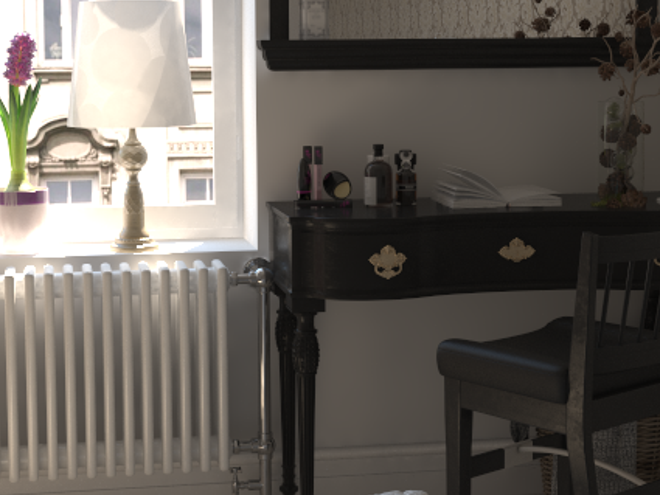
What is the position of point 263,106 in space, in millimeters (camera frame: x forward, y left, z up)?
(3538, 174, 368)

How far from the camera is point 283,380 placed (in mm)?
3588

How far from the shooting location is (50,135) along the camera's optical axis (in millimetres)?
3685

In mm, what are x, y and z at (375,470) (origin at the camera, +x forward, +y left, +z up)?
(3726, -118, -596)

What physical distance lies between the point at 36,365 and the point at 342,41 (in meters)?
1.13

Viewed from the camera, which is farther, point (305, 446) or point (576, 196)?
point (576, 196)

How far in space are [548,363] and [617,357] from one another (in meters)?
0.13

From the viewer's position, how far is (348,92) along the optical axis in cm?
358

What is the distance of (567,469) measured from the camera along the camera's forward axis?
3.26m

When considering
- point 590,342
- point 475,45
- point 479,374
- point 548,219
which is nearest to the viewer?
point 590,342

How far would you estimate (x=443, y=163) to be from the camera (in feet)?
11.8

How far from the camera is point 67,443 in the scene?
339 centimetres

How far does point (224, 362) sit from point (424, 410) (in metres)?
0.62

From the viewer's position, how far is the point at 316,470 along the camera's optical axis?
3.69 metres

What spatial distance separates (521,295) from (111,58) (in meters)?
1.27

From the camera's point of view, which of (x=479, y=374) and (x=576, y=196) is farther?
(x=576, y=196)

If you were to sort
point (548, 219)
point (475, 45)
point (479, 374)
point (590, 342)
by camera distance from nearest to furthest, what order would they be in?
1. point (590, 342)
2. point (479, 374)
3. point (548, 219)
4. point (475, 45)

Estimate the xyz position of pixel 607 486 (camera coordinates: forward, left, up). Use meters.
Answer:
(3.46, -0.68, -0.59)

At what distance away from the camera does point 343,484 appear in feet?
12.2

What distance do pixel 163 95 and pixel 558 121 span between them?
107 cm

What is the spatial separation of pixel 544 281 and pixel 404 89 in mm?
643

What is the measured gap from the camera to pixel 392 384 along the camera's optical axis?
12.2 ft
